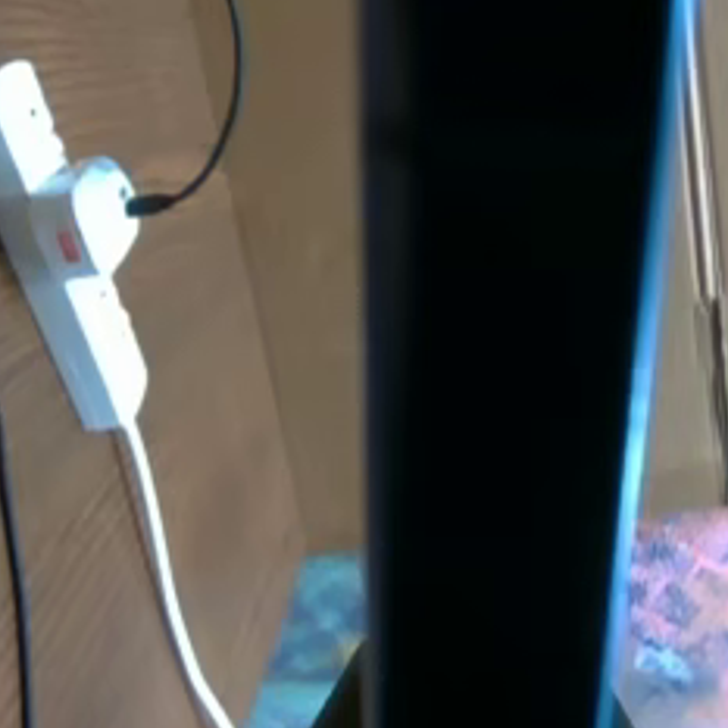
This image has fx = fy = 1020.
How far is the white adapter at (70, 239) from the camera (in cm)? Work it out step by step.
Actual size ≈ 6.1 cm
Endpoints: (14, 264), (126, 215)
Size in pixels = sqrt((126 - 14)^2 + (264 - 215)^2) = 122 px
Depth = focal length * actual size / size in pixels = 1020 * 6.1 / 122 = 51.0 cm
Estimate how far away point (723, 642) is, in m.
1.095
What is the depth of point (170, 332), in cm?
74.5
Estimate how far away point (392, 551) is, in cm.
5.3
